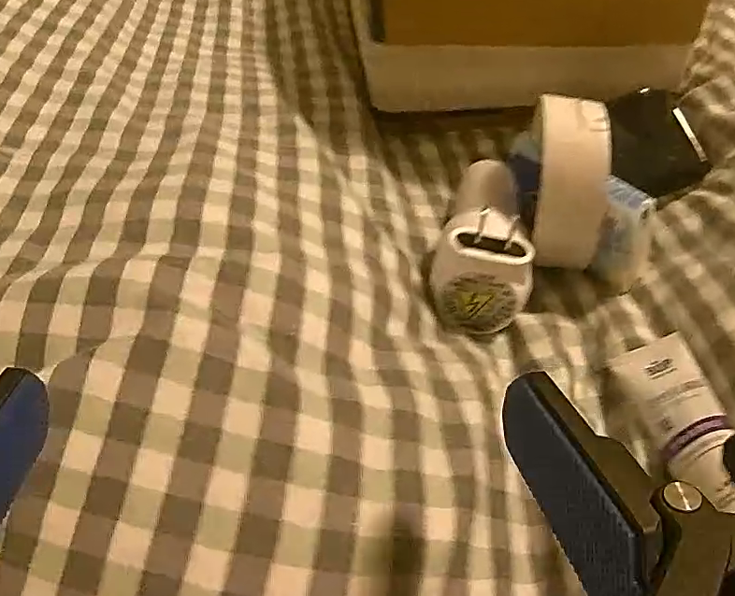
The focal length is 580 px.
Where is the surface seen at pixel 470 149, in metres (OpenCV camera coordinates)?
(0.065, -0.089, 0.340)

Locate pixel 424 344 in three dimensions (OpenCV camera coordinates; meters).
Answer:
(0.021, 0.017, 0.214)

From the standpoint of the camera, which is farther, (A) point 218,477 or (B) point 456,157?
(B) point 456,157

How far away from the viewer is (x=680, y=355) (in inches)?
8.08

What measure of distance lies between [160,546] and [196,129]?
0.19 meters

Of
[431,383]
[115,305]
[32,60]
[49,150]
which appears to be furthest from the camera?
[32,60]

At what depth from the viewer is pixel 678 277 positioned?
0.799 ft

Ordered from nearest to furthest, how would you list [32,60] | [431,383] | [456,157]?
[431,383], [32,60], [456,157]

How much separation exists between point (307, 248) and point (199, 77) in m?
0.16

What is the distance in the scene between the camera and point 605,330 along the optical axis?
23.9cm

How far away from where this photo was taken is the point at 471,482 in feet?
0.54

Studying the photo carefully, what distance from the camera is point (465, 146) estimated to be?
1.126 feet

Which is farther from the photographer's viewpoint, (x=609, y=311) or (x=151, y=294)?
(x=609, y=311)

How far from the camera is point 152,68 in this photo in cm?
30.4

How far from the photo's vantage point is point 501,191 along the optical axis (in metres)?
0.27

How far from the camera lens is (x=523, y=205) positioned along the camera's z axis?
0.26m

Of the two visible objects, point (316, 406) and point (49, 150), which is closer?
point (316, 406)

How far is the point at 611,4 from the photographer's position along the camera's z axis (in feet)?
0.88

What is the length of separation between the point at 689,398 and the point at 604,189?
0.315 ft

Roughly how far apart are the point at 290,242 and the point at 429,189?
133 mm

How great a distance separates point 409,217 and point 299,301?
0.12 meters

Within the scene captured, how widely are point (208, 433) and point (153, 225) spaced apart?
85 mm

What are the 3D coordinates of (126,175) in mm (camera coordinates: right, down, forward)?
(-97, -49, 215)
